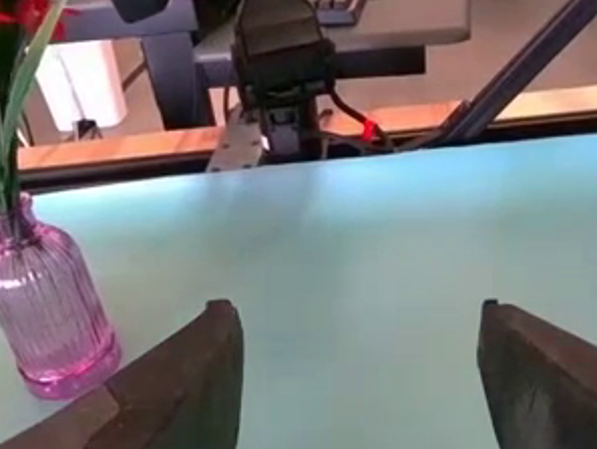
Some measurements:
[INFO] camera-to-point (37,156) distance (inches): 32.0
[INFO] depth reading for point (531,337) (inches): 3.5
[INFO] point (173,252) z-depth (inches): 21.7
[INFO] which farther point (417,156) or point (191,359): point (417,156)
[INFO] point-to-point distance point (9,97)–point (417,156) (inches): 15.2
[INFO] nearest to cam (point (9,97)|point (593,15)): point (9,97)
